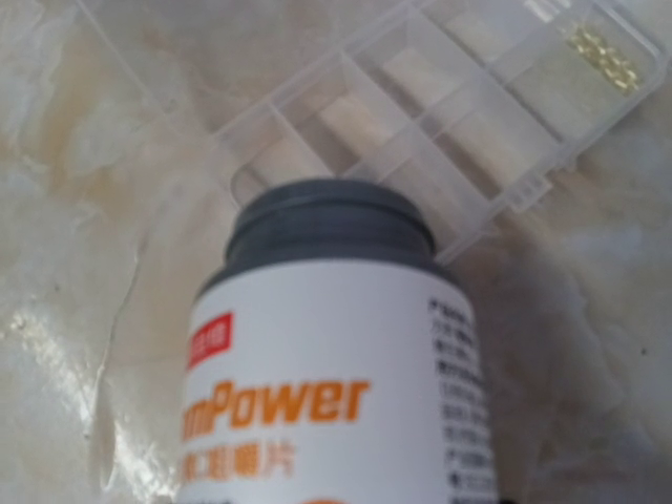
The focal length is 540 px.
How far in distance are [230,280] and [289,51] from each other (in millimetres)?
107

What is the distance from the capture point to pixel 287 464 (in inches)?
2.87

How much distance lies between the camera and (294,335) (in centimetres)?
8.0

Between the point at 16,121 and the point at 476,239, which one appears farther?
the point at 16,121

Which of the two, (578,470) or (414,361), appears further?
(578,470)

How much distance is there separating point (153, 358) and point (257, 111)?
82mm

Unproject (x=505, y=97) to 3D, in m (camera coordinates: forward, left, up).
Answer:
(0.157, -0.054, 0.048)

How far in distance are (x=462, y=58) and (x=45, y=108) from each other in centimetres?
14.8

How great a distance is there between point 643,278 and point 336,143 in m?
0.097

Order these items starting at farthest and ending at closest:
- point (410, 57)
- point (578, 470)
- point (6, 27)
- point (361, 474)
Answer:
point (6, 27), point (410, 57), point (578, 470), point (361, 474)

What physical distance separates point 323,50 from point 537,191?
8.1 cm

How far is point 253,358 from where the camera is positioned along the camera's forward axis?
0.266ft

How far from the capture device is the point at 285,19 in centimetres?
17.5

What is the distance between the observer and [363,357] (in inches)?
3.08

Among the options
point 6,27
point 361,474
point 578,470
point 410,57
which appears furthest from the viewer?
point 6,27

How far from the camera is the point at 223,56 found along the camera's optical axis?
0.571 ft

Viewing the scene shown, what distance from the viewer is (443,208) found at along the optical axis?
0.150 m

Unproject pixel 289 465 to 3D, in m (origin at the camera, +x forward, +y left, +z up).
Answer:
(0.073, 0.006, -0.030)

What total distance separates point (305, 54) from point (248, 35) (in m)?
0.023

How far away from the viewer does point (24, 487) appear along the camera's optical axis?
0.143m

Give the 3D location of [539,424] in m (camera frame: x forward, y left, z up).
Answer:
(0.131, -0.054, -0.045)

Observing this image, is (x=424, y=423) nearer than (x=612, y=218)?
Yes

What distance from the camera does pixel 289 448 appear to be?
74mm
